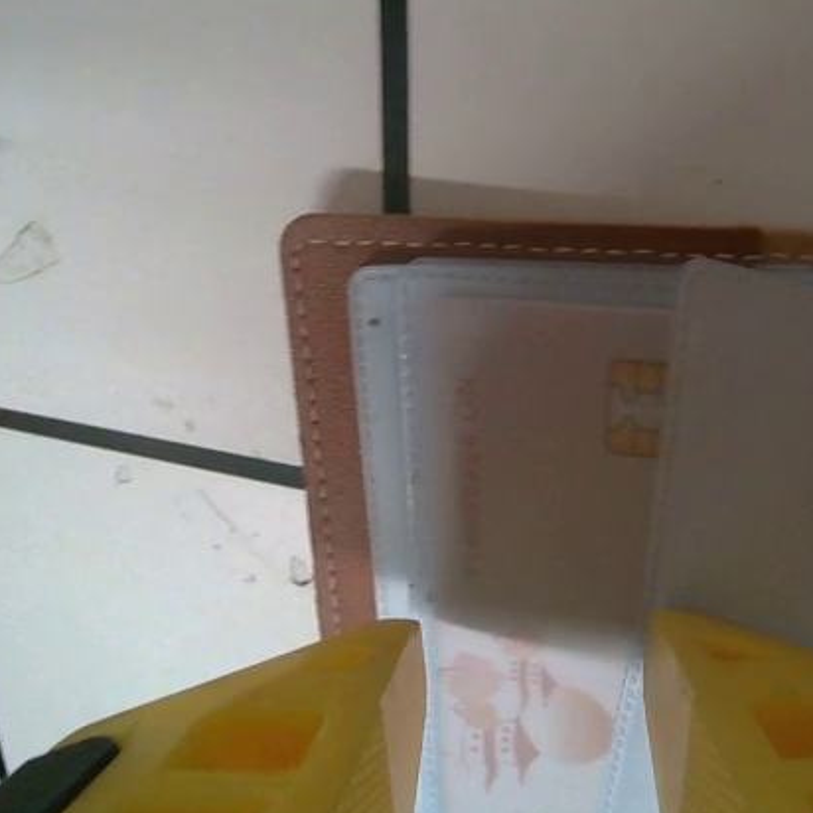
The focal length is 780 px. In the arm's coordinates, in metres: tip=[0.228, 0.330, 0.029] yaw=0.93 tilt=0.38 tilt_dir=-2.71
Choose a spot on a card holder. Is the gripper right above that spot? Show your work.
Card holder: at (310, 444)
Where the gripper would land: (544, 638)
Offset right in the picture ≈ -0.035 m
Offset up in the picture ≈ 0.020 m
Picture right, in the arm's axes = (cos(yaw), sin(yaw)) = (cos(0.93), sin(0.93)) = (0.598, 0.802)
Picture up, in the arm's axes = (-sin(yaw), cos(yaw)) = (-0.802, 0.598)
Move = offset right × picture right + offset up × picture up = -0.035 × (0.598, 0.802) + 0.020 × (-0.802, 0.598) = (-0.037, -0.016) m
Goal = tip + move = (0.228, 0.330) + (-0.037, -0.016) = (0.191, 0.314) m
Length of the move = √((-0.037)² + (-0.016)²) = 0.040 m
Lined up (within 0.02 m)? 0.040 ≥ 0.02, so no
